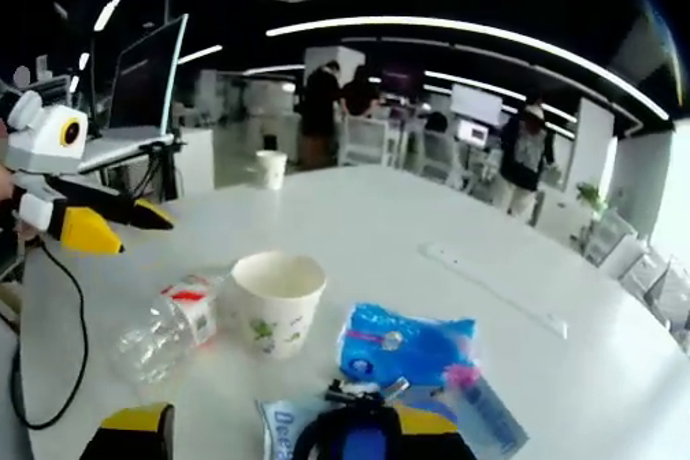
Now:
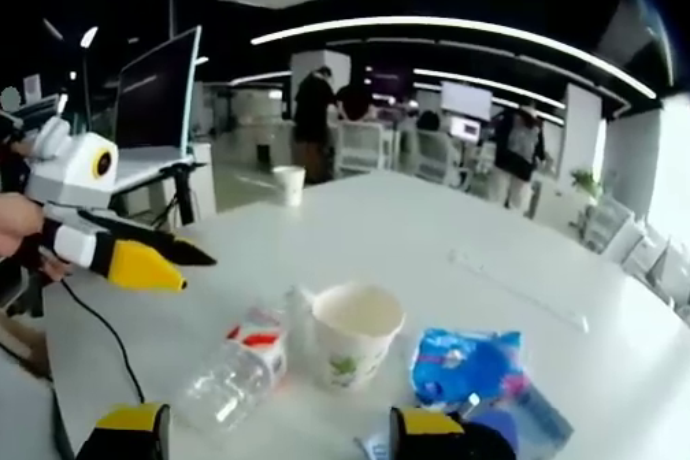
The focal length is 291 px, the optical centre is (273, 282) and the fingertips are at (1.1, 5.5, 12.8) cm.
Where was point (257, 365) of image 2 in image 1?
[180, 320]
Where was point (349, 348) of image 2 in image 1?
[263, 311]
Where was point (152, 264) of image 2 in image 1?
[96, 230]
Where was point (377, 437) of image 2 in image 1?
[281, 403]
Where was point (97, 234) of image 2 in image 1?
[54, 201]
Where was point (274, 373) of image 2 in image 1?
[197, 330]
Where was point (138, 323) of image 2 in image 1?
[101, 286]
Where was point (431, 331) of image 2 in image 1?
[365, 307]
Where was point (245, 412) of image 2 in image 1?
[165, 364]
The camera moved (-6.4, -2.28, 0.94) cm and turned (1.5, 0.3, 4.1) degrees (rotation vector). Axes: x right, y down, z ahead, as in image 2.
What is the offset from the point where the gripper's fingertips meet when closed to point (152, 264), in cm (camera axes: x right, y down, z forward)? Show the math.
Match in image 1: (96, 230)
Lens distortion: too large to triangulate
Estimated depth ≈ 16.1 cm
Right of the camera ≈ -7.1 cm
Down from the camera ≈ -1.0 cm
From the fingertips = (right, down, depth) - fingertips = (-7.1, -1.0, 16.1) - (1.1, 5.5, 12.8) = (-8.2, -6.5, 3.3) cm
Would the fingertips close on that exact spot? no
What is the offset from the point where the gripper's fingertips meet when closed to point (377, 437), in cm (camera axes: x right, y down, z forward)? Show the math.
Match in image 1: (281, 403)
Lens distortion: too large to triangulate
Estimated depth ≈ 18.3 cm
Right of the camera ≈ 7.6 cm
Down from the camera ≈ 11.5 cm
From the fingertips = (right, down, depth) - fingertips = (7.6, 11.5, 18.3) - (1.1, 5.5, 12.8) = (6.5, 6.0, 5.5) cm
Would the fingertips close on that exact spot? no
